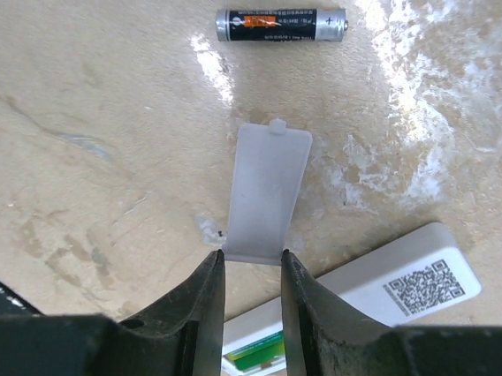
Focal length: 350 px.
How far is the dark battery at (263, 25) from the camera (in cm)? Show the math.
True size ≈ 4.2 cm
Opposite edges: (216, 25), (346, 25)
Size in pixels = 346 − 216 = 130 px
Distance from the camera = focal length × true size / size in pixels = 350 × 4.2 / 130 = 11.3 cm
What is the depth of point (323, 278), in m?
0.179
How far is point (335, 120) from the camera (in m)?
0.137
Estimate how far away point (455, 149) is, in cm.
13.9
